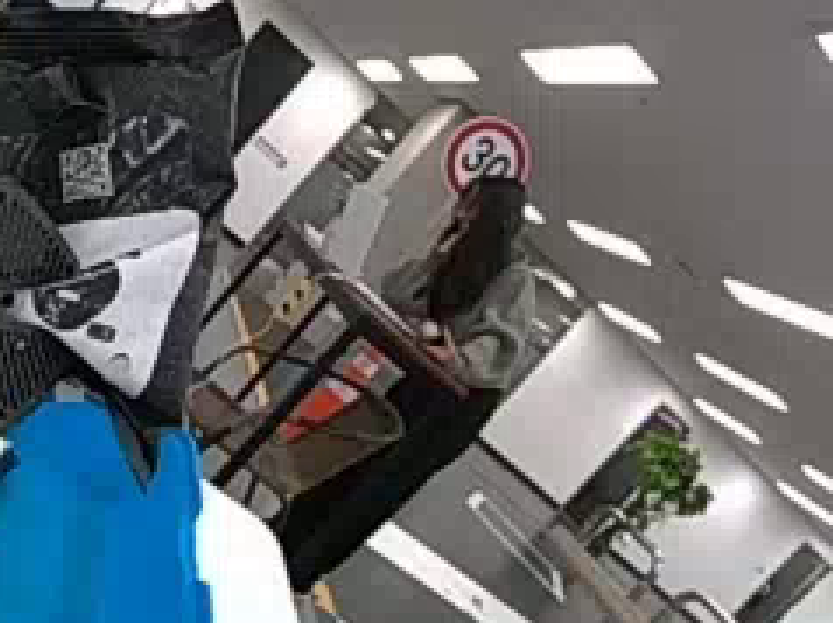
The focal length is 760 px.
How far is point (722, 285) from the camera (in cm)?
506.6
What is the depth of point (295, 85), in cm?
712.6
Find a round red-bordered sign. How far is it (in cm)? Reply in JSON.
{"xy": [463, 148], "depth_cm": 365.6}
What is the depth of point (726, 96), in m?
3.385
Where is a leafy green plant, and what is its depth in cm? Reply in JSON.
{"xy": [666, 474], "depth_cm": 650.3}
